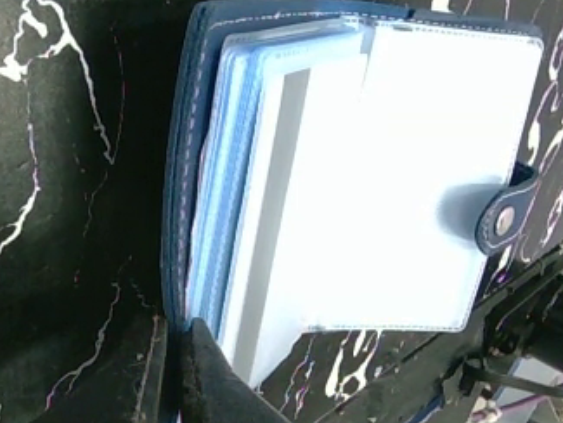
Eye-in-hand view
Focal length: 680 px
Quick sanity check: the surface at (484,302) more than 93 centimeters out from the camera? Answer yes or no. no
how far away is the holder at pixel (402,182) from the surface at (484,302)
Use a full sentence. The Euclidean distance from the surface at (484,302) to the holder at pixel (402,182) measures 25.8 centimeters.
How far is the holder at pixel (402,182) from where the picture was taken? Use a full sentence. The holder at pixel (402,182) has a depth from the camera of 20.2 centimeters.
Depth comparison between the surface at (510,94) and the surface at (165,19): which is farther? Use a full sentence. Of the surface at (510,94) and the surface at (165,19), the one farther from the camera is the surface at (510,94).
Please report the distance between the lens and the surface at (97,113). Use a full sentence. From the lens, the surface at (97,113) is about 13.0 centimeters away.
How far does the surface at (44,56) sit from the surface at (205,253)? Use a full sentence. The straight-line distance between the surface at (205,253) and the surface at (44,56) is 5.1 centimeters.
